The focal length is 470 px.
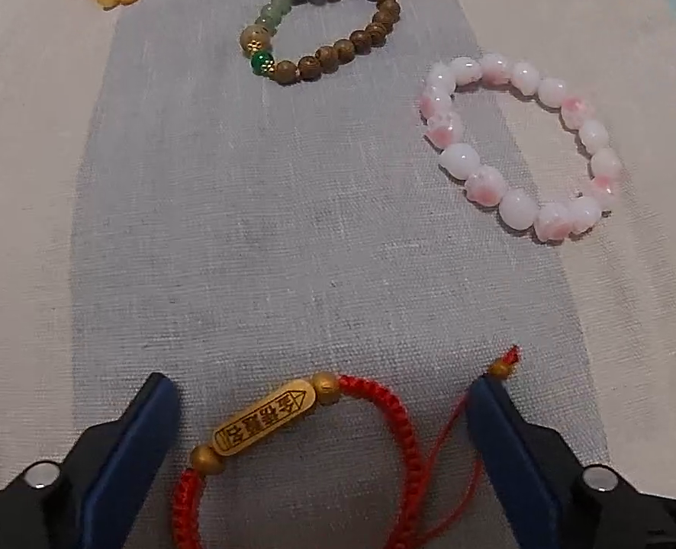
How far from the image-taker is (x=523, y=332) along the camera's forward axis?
12.3 centimetres

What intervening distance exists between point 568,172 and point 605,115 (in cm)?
3.9

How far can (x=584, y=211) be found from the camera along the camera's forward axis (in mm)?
131

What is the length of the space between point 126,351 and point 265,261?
0.152 feet

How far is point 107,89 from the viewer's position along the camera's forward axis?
0.500 feet

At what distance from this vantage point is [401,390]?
4.62 inches

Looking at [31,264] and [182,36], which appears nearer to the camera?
[31,264]

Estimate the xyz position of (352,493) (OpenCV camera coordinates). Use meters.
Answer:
(0.004, 0.054, 0.108)

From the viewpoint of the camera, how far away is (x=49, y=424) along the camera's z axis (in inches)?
4.32

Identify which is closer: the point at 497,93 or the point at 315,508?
the point at 315,508

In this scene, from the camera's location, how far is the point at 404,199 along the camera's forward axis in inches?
5.41

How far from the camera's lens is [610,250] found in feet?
0.436

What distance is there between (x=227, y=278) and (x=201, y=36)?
0.104 m

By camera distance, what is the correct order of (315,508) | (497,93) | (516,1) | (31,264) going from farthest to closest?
(516,1) → (497,93) → (31,264) → (315,508)

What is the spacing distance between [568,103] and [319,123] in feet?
0.299

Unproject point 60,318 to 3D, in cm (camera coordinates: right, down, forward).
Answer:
(-8.1, 1.3, 12.1)

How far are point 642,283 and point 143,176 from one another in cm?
16.4

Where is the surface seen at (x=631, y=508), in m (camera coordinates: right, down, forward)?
(0.052, 0.041, 0.063)

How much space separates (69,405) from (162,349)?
0.033 meters

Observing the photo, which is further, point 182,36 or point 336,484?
point 182,36

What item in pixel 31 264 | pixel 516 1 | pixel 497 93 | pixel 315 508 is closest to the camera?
pixel 315 508

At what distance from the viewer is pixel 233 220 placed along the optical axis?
0.134 m

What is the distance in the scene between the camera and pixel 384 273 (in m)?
0.129
